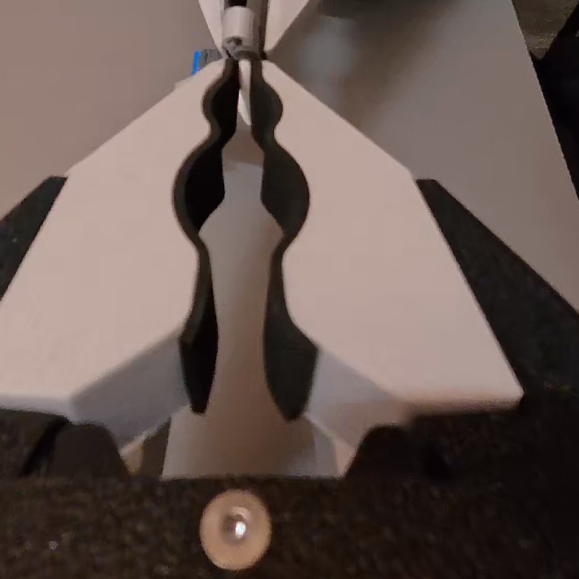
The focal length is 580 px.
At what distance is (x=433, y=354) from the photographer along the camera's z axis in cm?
7.6

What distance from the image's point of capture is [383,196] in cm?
9.4

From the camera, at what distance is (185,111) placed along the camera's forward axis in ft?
0.350

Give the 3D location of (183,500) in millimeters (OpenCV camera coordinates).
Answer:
(-10, 17, 58)

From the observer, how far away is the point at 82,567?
54 millimetres

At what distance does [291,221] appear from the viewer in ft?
0.331

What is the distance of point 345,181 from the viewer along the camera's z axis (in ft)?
0.314

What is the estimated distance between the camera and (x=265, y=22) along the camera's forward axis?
0.450 feet

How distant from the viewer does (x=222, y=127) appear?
0.116 meters

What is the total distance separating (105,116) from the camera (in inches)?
8.50
